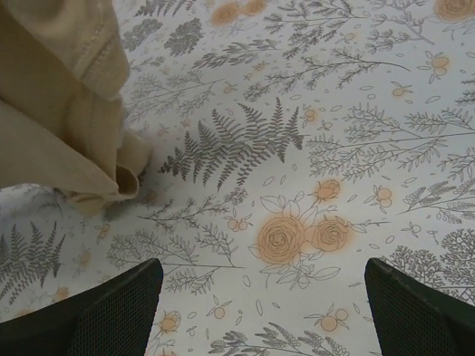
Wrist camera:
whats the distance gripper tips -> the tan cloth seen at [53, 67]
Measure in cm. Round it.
My estimate: 22 centimetres.
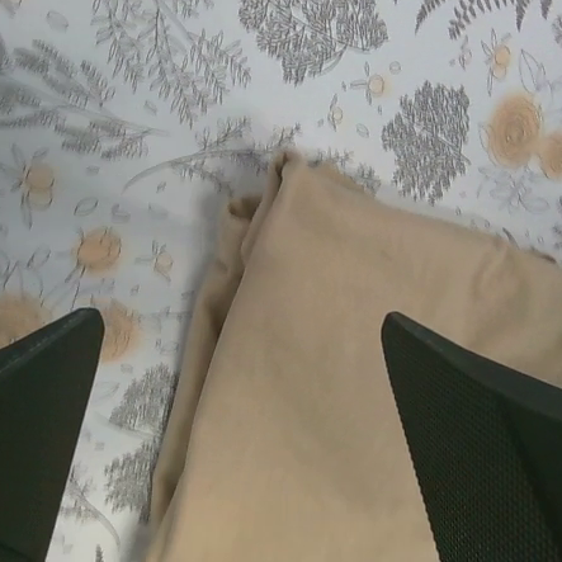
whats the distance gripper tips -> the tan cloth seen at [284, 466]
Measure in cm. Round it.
My estimate: 13 centimetres.
